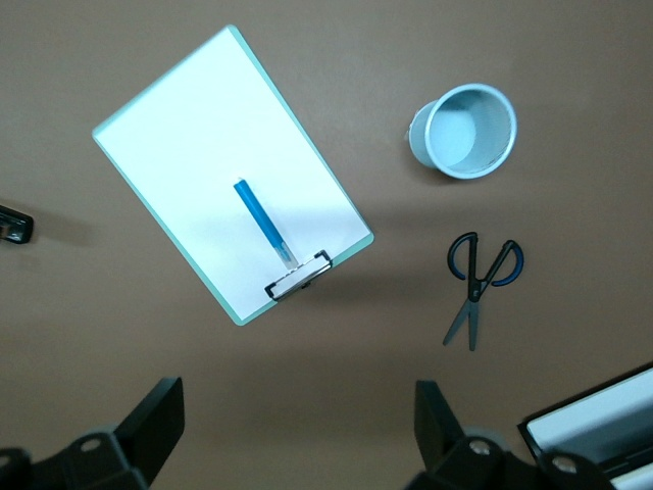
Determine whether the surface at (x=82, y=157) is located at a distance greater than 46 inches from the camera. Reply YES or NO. NO
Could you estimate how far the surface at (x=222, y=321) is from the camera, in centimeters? ~53.7 centimeters
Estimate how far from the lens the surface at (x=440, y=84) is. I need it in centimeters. ~46.5 centimeters
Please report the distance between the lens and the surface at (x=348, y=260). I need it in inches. ~20.3 inches
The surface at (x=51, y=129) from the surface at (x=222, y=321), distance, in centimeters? ~32.1 centimeters
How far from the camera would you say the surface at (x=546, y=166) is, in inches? ~19.1 inches
